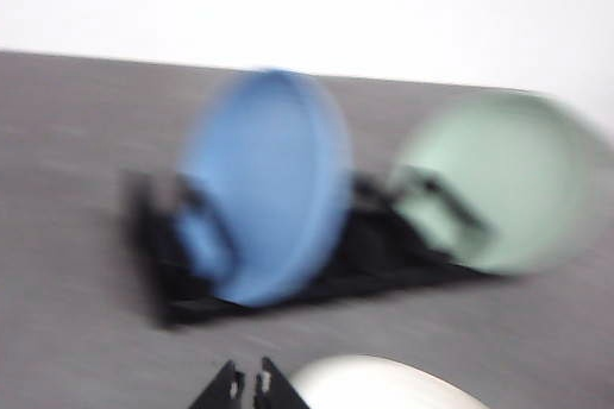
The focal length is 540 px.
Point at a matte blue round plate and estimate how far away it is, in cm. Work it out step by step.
Pixel: (265, 163)
Edge pixels: (256, 305), (273, 70)
Size in pixels = sqrt((273 - 256)^2 + (305 - 70)^2) = 236 px
Real size ≈ 20.2 cm
Depth = focal length * real size / size in pixels = 540 * 20.2 / 236 = 46.2 cm
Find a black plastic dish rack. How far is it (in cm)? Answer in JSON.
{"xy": [382, 256], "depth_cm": 55.2}
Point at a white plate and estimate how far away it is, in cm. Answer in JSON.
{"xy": [369, 401], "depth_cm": 42.8}
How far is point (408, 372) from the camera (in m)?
0.44
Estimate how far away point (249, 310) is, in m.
0.48
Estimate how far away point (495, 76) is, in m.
1.07
